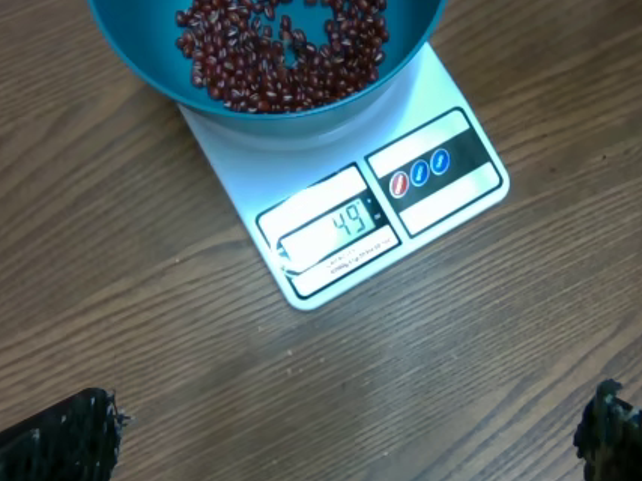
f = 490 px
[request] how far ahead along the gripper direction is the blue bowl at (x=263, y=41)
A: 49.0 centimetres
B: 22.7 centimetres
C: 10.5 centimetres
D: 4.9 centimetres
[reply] B
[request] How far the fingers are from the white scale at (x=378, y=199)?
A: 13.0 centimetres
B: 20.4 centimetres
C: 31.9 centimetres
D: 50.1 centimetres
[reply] B
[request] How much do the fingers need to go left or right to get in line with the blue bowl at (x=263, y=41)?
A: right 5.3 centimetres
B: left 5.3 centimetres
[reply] B
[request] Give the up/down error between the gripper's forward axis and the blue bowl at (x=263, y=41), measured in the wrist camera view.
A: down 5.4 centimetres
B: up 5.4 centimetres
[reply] B
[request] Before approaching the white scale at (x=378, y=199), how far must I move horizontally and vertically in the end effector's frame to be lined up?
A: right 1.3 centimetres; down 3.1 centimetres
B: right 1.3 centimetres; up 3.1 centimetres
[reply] A
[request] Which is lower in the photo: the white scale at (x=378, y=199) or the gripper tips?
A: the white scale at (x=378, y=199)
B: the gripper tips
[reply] B
